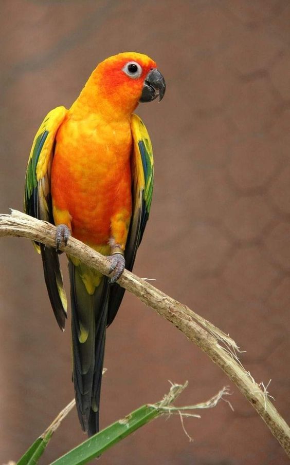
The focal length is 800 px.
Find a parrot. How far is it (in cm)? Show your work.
Position in the image: (93, 206)
Edges: (83, 429), (109, 57)
Size in the image = √((109 − 83)² + (429 − 57)²) = 373 px
Actual size ≈ 28.0 cm
Depth = focal length × actual size ÷ size in the image = 800 × 28.0 ÷ 373 = 60.1 cm
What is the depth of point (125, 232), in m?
0.622
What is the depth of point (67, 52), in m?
0.770
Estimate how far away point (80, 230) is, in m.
0.616
